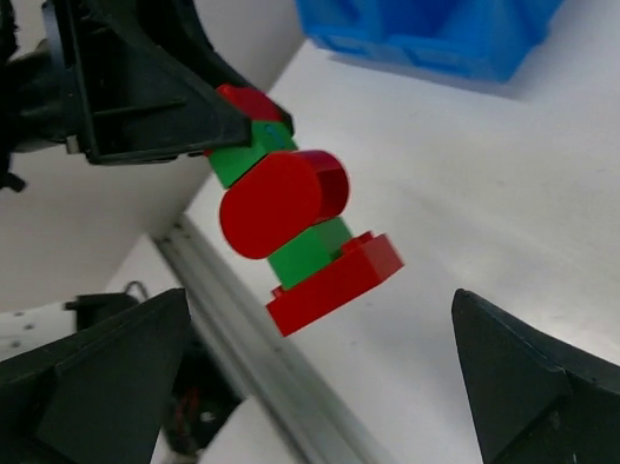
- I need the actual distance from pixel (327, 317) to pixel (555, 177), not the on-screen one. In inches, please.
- ~9.6 inches
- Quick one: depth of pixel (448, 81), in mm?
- Looks like 484 millimetres.
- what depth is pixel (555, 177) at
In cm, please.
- 36.5 centimetres or so.
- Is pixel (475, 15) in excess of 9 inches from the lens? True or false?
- true
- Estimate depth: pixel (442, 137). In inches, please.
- 18.1 inches or so.
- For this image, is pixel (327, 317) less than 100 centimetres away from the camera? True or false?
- true
